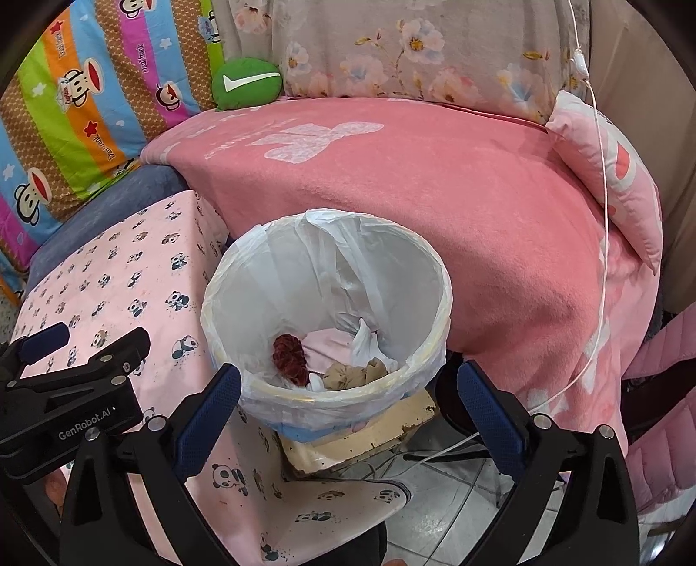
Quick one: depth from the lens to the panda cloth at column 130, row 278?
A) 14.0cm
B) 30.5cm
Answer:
B) 30.5cm
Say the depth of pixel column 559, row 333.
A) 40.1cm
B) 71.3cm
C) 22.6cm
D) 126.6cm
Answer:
C) 22.6cm
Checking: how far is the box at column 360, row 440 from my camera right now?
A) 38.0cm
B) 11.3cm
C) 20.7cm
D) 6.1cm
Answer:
A) 38.0cm
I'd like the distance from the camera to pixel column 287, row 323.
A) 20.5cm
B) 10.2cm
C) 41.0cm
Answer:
C) 41.0cm
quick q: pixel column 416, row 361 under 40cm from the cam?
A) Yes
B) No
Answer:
A) Yes
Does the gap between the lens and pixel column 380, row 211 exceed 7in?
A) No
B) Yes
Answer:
B) Yes
